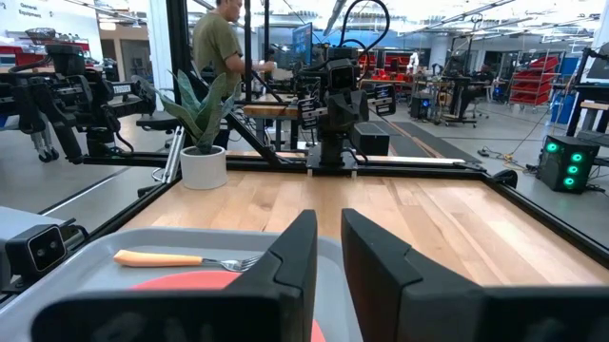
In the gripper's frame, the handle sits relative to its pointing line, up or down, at 191mm down.
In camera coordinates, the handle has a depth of 394mm.
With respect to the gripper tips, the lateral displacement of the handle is 228mm to the left.
